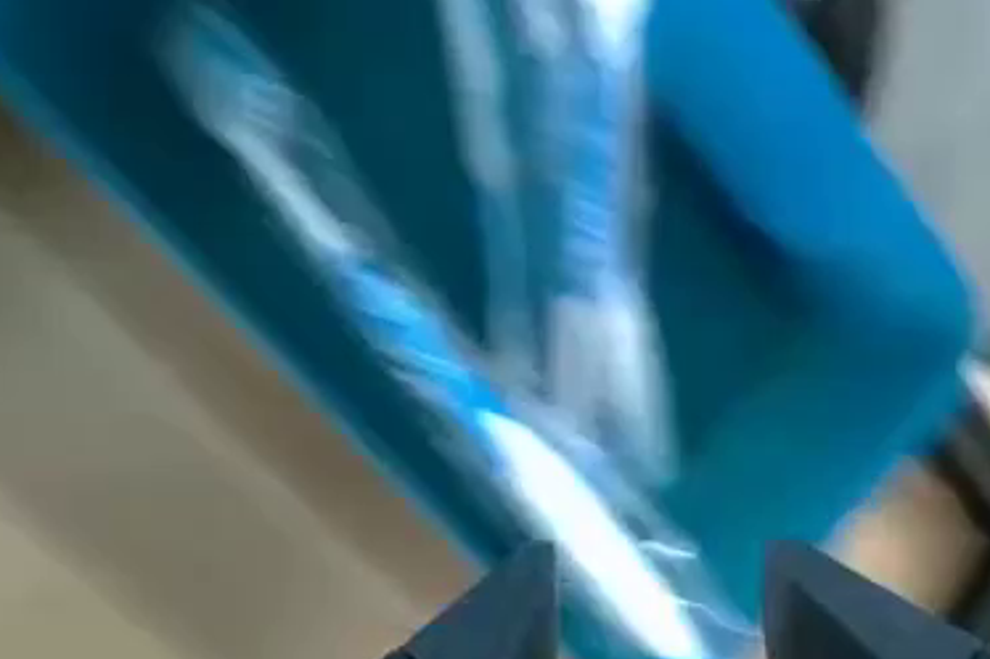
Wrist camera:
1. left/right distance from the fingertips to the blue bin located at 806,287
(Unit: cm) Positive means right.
+4.5
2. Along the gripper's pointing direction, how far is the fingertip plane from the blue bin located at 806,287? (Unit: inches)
5.1
